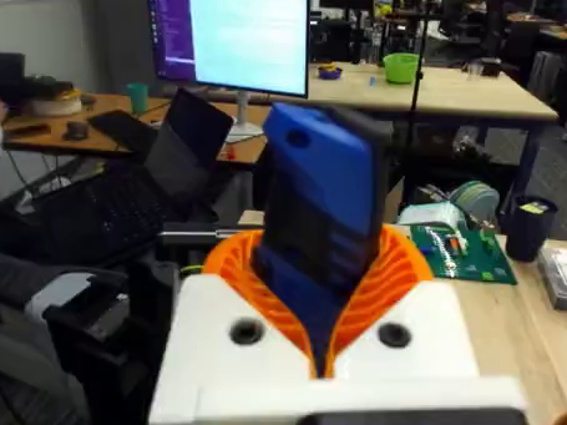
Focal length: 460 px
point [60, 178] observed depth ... 394.0 centimeters
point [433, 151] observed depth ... 304.3 centimeters
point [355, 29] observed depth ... 546.9 centimeters
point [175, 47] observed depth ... 183.6 centimeters
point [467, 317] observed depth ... 67.0 centimeters
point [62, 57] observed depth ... 339.0 centimeters
